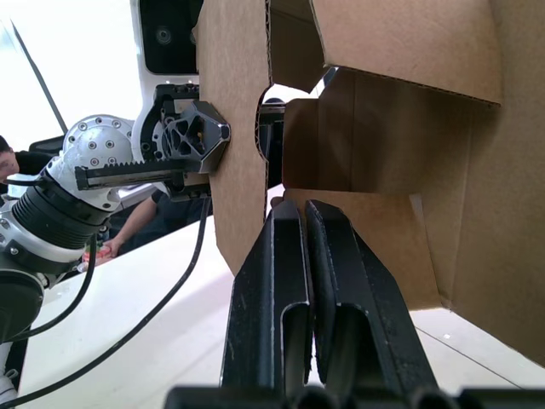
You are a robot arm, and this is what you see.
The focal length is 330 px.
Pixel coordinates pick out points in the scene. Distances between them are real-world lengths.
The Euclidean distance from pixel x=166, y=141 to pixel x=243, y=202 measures 70 millimeters.
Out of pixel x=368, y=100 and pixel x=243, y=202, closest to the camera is pixel x=243, y=202.
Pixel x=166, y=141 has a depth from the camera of 157 millimeters.
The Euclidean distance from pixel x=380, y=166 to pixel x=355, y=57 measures 71 millimeters.
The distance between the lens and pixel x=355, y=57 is 75 millimeters.
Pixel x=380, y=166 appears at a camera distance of 138 millimeters.
